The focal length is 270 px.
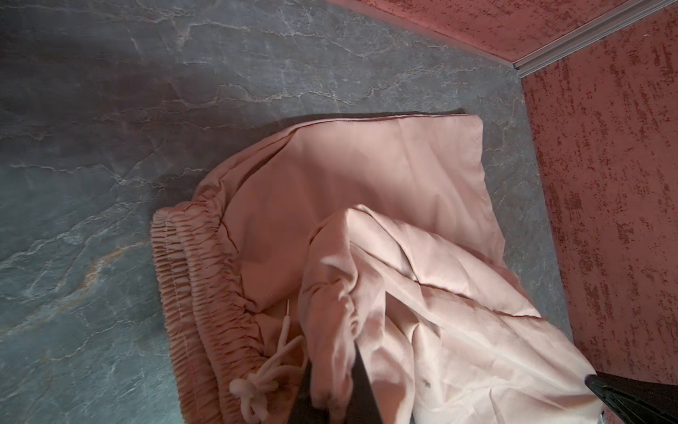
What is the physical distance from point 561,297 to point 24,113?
2.887ft

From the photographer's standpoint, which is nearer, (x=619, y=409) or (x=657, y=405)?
(x=657, y=405)

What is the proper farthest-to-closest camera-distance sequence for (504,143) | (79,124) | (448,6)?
(504,143), (448,6), (79,124)

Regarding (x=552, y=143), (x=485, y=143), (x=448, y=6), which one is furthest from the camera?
(x=552, y=143)

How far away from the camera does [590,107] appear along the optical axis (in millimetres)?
620

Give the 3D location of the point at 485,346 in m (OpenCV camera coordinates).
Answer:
(0.136, 0.116, 0.261)

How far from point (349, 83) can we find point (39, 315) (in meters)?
0.35

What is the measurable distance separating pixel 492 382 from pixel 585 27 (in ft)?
2.36

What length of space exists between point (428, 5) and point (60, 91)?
0.49 meters

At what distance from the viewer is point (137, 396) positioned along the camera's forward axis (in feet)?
0.66

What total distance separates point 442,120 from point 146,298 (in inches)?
17.56

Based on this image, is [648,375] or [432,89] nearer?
[432,89]

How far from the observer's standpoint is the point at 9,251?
0.566 feet

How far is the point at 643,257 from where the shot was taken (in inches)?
23.02

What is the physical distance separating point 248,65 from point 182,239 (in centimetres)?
17.7

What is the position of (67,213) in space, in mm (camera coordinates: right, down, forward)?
(-192, 0, 190)

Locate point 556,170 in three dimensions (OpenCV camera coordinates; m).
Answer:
(0.539, -0.097, 0.684)

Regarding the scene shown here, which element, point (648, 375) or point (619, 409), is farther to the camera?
point (648, 375)

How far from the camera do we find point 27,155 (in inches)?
7.12

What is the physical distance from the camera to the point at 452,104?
47.8cm

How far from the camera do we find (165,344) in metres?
0.21

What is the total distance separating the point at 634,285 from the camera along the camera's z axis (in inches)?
23.66

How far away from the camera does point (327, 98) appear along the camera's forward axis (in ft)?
1.08
